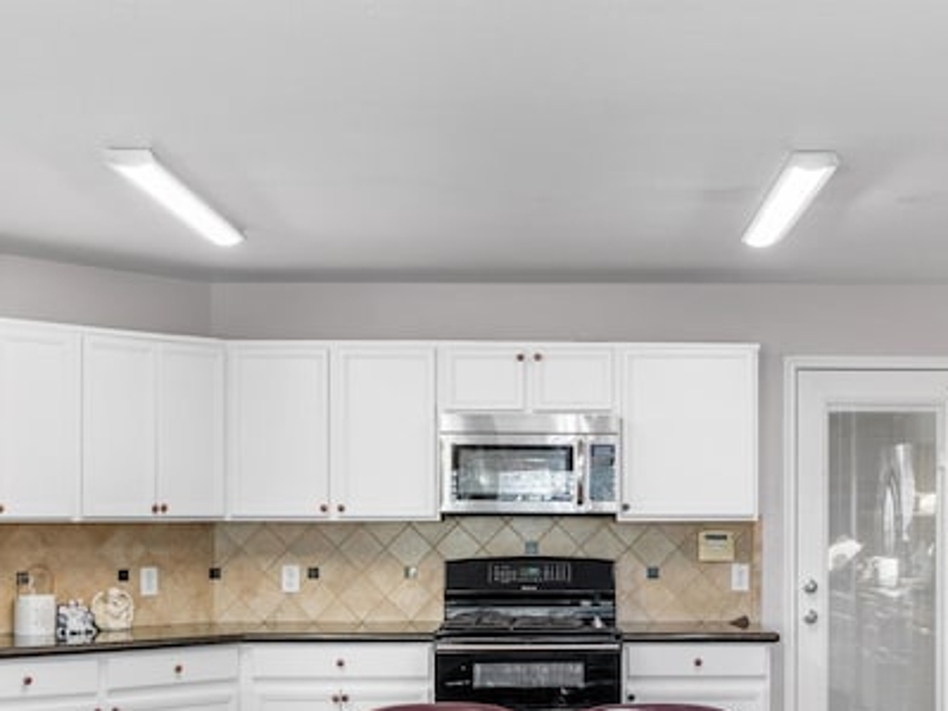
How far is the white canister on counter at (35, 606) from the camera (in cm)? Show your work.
Edges: (37, 565), (33, 647)
True span ≈ 33.1 cm
Span in the image = √((37 - 33)² + (647 - 565)²) = 82 px
Focal length ≈ 1260 px
Depth = focal length · true span / span in the image = 1260 · 33.1 / 82 = 508.6 cm
